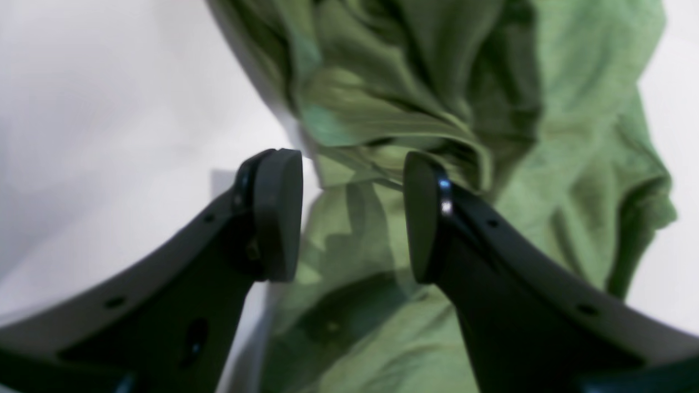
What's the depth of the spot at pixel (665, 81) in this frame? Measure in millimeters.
223 mm
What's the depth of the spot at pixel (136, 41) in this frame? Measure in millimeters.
154 mm
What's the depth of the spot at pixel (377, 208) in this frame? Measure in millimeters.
171 mm
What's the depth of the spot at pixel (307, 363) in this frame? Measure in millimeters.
190 mm
